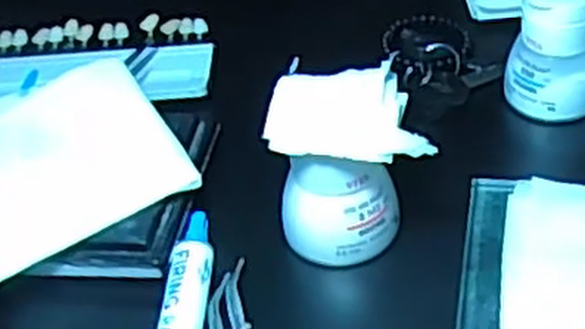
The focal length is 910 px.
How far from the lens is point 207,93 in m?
0.479

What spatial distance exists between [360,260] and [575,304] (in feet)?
0.308

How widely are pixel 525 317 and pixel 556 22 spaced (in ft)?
0.494

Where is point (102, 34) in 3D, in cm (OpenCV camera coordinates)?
(-10.4, -7.2, 52.9)

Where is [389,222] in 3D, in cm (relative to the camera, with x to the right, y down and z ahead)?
(4.1, 2.4, 38.6)

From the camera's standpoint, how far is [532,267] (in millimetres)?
354

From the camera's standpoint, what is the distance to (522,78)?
0.437 m

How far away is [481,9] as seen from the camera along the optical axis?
0.507 m

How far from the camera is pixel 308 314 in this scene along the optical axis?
0.425 meters

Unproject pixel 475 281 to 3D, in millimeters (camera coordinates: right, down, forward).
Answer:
(75, 48, 367)

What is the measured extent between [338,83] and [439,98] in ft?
0.316

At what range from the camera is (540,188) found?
1.251ft

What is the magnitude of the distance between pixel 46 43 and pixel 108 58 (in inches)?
3.19

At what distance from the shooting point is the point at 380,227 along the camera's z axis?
38.3cm

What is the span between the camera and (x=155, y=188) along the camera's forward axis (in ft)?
1.319

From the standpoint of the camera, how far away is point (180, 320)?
0.357m
